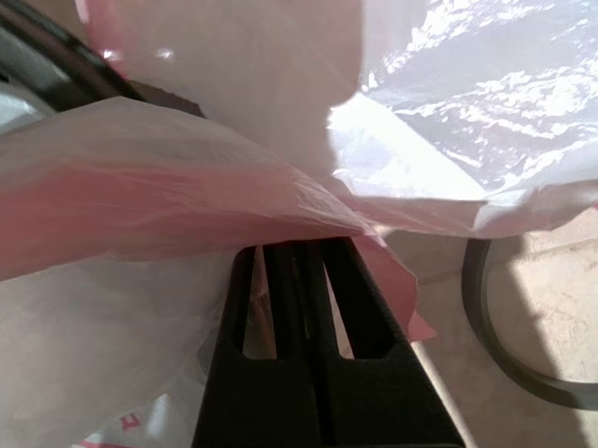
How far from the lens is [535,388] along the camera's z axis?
0.464 meters

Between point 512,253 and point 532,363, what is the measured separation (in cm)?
10.6

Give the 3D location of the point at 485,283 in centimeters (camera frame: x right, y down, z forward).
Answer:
(14.7, 4.7, 42.6)

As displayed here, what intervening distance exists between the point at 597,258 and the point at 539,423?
0.533 ft

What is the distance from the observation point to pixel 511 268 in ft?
1.394

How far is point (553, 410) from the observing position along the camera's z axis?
0.476m

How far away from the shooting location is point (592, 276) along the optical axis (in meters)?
0.431

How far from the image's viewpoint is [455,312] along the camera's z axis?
1.427ft

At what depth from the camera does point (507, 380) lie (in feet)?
1.514

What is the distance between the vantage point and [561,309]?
1.446 ft

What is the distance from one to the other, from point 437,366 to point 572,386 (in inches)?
4.74

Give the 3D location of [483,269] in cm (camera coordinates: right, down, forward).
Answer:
(14.4, 3.6, 42.2)

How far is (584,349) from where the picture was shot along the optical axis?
1.493ft

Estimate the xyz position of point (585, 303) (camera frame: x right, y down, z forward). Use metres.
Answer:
(0.232, 0.065, 0.440)

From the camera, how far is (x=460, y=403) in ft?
1.532
